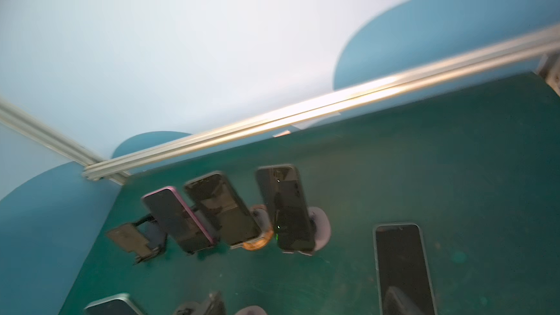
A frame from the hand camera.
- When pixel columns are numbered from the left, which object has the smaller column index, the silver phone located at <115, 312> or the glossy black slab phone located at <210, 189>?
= the silver phone
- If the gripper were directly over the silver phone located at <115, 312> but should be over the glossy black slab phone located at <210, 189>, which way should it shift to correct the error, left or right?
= right
